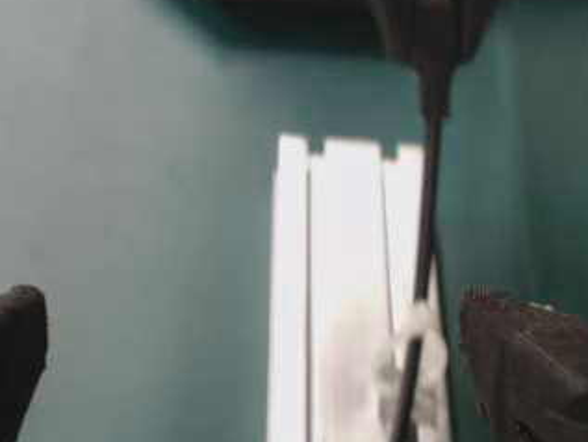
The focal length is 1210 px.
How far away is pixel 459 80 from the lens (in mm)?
572

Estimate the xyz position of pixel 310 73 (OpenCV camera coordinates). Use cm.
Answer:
(0.8, -6.8, 56.4)

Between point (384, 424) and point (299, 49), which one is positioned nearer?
point (384, 424)

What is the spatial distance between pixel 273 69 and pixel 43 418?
0.705 feet

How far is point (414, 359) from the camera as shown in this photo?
379mm

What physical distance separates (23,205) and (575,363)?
1.302 feet

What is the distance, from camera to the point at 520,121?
1.823 ft

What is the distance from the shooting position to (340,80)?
562mm

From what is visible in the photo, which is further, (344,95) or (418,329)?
(344,95)

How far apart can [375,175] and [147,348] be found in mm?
129

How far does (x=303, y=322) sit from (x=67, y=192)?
0.388 ft

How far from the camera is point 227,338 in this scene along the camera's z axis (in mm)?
454

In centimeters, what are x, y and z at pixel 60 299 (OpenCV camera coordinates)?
(-8.9, 3.0, 45.9)

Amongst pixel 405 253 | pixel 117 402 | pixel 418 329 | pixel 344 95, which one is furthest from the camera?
pixel 344 95

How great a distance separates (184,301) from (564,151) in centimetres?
19.3

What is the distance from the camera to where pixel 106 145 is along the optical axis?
0.519m

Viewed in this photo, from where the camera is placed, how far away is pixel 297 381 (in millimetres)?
434

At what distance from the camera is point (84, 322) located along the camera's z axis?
1.486 ft

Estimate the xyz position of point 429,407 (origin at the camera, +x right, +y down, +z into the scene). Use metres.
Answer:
(0.046, 0.063, 0.406)

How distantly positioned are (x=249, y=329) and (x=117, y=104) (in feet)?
0.449

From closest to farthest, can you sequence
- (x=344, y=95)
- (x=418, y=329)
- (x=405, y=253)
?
(x=418, y=329)
(x=405, y=253)
(x=344, y=95)

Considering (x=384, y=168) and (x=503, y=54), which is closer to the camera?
(x=384, y=168)

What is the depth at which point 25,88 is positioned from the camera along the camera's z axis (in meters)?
0.540
